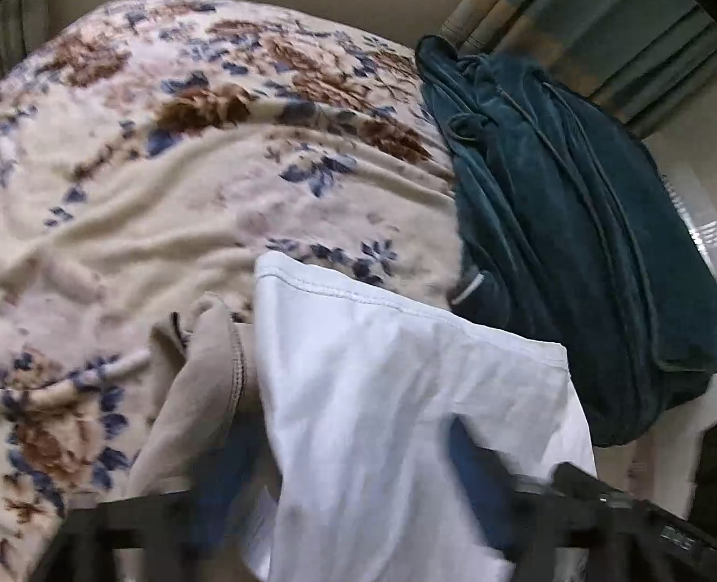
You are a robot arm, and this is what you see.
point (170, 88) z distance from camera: 386 millimeters
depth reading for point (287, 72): 498 millimeters
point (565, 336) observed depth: 406 millimeters
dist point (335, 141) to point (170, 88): 286 millimeters
